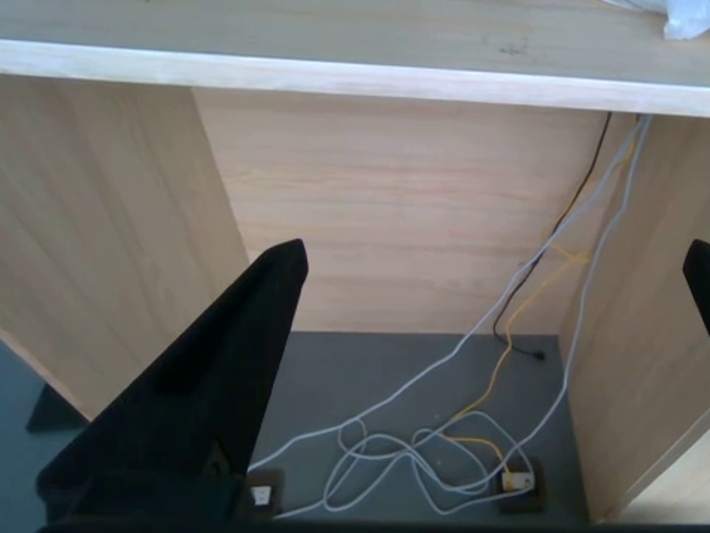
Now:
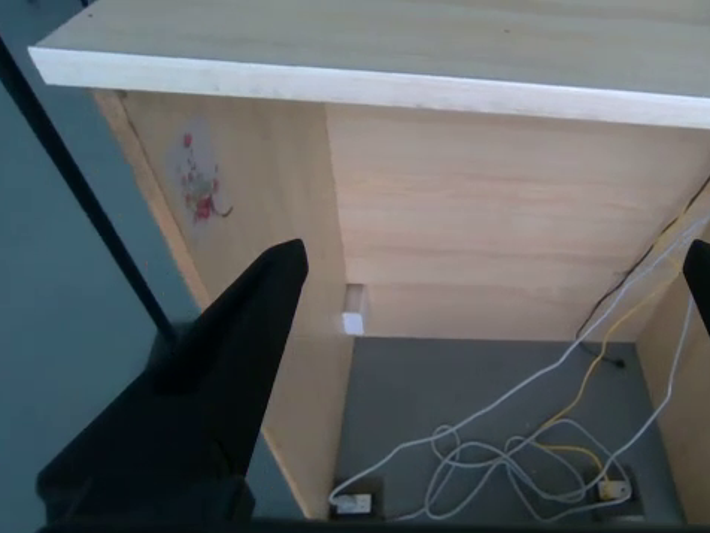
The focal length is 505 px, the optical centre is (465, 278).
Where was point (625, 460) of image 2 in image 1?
[533, 452]
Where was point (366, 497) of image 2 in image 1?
[265, 489]
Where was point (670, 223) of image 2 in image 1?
[564, 212]
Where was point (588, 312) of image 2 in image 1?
[502, 305]
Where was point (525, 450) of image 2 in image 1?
[432, 442]
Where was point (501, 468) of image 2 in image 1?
[405, 459]
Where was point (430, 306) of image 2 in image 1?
[342, 299]
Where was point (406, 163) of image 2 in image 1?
[284, 154]
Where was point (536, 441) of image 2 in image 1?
[443, 433]
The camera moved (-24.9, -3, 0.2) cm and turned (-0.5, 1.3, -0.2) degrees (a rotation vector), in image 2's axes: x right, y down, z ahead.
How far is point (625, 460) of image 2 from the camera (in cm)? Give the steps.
Same point in image 1: (533, 452)
Lens distortion: small
Without the rotation = (533, 452) rotated by (0.5, -1.3, 0.2) degrees = (521, 447)
Disparity in x = 521 − 625 = -104 px
Pixels from centre = 521 − 465 = 56 px
Depth = (focal length × move right − pixels from centre × move ahead) / disparity = (505 × (-24.9) − 56 × 0.2) / (-104) = (-12574.5 − 11.2) / (-104) = -12585.7 / (-104) = 121.0 cm
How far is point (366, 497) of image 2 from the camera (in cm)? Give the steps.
Same point in image 1: (265, 489)
Lens distortion: small
Without the rotation = (265, 489) rotated by (0.5, -1.3, 0.2) degrees = (252, 485)
Disparity in x = 252 − 366 = -114 px
Pixels from centre = 252 − 465 = -213 px
Depth = (focal length × move right − pixels from centre × move ahead) / disparity = (505 × (-24.9) − (-213) × 0.2) / (-114) = (-12574.5 − (-42.6)) / (-114) = -12531.9 / (-114) = 109.9 cm
